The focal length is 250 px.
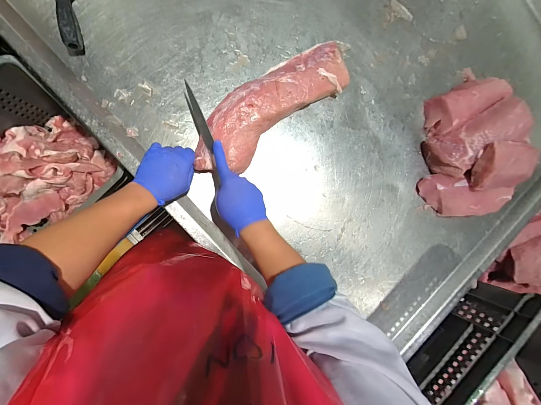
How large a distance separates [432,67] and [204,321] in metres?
0.786

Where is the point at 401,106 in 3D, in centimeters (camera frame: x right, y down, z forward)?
(32.8, -24.3, 63.4)

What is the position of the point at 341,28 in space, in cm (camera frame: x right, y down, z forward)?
(17.3, -42.8, 61.5)

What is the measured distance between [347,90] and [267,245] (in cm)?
44.7

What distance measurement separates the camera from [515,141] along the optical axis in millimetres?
577

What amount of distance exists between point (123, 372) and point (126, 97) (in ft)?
1.664

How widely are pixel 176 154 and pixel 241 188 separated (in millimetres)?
136

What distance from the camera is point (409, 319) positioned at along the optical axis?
0.642 meters

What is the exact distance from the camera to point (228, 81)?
1.825 feet

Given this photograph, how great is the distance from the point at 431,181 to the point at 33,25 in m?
0.919

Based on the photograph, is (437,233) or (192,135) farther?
(437,233)

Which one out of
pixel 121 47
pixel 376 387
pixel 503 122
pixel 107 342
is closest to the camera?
pixel 107 342

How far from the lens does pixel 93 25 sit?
49.9 centimetres

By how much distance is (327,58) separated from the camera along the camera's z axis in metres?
0.554

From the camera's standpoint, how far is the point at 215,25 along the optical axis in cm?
55.3

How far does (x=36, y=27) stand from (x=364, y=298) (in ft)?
2.983

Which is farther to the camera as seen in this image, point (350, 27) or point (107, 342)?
point (350, 27)

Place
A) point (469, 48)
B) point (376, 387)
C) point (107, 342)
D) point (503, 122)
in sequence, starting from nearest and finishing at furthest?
point (107, 342) < point (376, 387) < point (503, 122) < point (469, 48)

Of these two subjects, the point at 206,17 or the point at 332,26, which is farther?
the point at 332,26

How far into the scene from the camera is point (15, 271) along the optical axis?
0.267m

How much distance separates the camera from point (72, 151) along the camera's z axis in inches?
27.05

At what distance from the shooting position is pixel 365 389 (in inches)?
10.27

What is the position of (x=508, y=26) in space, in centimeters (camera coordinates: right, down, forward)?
(65.3, -48.6, 70.1)
